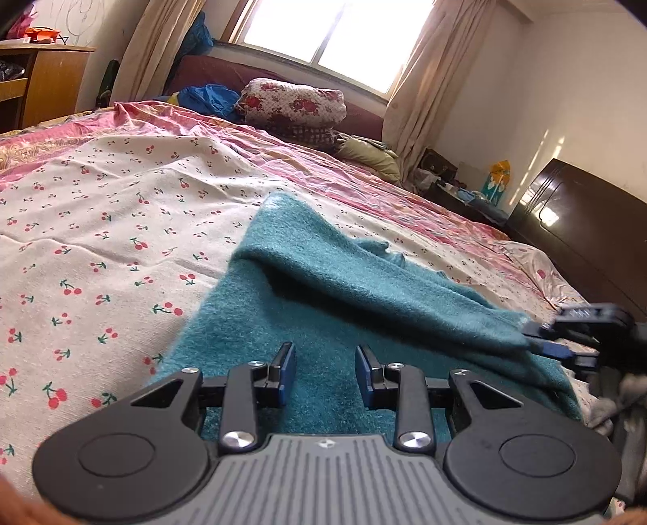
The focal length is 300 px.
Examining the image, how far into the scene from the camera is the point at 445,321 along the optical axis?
24.2cm

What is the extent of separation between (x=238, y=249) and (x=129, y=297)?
0.086m

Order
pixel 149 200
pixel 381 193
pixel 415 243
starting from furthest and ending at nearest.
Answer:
1. pixel 381 193
2. pixel 415 243
3. pixel 149 200

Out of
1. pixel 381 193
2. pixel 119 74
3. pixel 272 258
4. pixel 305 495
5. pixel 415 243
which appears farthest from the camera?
pixel 119 74

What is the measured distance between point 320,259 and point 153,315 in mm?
133

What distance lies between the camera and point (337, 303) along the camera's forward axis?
227 mm

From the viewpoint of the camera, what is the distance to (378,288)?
241 mm

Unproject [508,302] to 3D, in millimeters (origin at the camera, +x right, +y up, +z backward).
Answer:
(380, -46, -546)

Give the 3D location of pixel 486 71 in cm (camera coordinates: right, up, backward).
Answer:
(131.7, 171.0, -175.8)

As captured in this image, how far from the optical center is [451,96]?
1916 mm

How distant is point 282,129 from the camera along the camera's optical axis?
57.78 inches

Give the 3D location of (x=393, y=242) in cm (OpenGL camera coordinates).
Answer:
(11.9, 6.8, -52.2)

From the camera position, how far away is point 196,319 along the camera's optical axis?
156mm

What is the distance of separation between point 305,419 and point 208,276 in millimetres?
132

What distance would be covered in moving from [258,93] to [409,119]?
44.09 inches

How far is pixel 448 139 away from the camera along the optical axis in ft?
7.000

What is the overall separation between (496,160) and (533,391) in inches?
84.04

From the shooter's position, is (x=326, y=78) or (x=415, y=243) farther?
(x=326, y=78)

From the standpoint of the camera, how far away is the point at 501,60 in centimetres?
168.4

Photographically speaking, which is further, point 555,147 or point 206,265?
point 555,147

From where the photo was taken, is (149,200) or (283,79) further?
(283,79)

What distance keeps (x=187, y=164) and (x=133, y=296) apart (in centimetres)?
28.5

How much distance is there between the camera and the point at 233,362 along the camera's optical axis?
0.141 meters
